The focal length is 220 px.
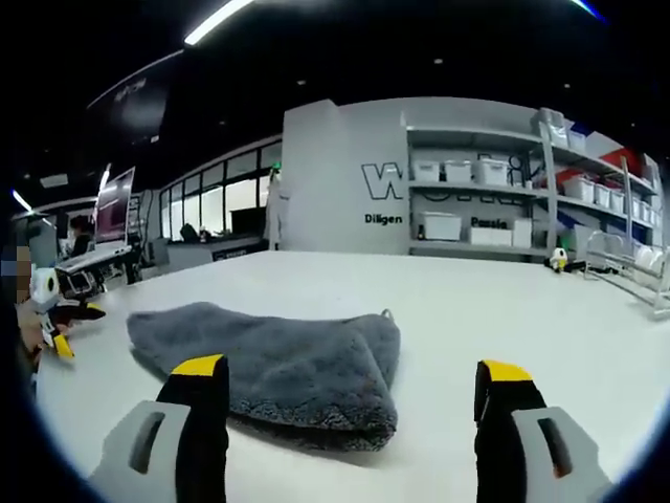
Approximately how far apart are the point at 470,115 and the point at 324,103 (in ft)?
6.47

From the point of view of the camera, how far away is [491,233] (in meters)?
1.85

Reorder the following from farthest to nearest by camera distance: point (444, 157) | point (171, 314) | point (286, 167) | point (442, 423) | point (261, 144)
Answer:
point (261, 144), point (286, 167), point (444, 157), point (171, 314), point (442, 423)

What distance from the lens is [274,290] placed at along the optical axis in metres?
0.51

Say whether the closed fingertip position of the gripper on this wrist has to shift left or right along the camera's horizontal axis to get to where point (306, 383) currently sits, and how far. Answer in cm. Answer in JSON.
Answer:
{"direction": "left", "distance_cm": 4.3}

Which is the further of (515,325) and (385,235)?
(385,235)

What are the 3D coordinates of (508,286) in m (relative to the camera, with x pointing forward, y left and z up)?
(0.488, -0.437, -0.066)

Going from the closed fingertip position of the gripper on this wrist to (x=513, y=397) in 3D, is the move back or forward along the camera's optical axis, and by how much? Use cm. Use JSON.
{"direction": "back", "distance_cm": 6.9}

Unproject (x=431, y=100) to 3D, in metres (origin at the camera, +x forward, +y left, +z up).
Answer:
(2.160, -1.090, 2.103)

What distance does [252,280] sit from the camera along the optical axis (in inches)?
23.74

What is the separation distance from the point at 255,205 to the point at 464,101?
153.50 inches

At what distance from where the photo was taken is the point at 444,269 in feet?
2.32

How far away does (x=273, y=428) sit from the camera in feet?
0.42

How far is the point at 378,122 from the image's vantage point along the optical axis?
244.6 centimetres

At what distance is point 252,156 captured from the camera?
375.6 centimetres

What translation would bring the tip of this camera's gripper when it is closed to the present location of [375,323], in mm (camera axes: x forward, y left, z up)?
(115, -20, -13)

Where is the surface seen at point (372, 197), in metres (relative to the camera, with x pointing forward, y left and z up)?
(2.658, -0.302, 0.799)

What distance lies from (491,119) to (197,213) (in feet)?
20.71

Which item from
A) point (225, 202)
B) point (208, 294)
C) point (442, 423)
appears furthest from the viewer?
point (225, 202)

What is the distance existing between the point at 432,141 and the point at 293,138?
1.86 meters

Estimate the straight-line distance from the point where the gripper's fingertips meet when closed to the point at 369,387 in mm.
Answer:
35

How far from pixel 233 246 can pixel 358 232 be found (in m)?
1.54

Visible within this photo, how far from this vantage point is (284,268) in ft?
2.47

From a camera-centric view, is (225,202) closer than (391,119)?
No

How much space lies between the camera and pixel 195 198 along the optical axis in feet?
15.20

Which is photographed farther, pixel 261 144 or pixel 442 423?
pixel 261 144

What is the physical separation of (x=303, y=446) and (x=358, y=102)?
3309 mm
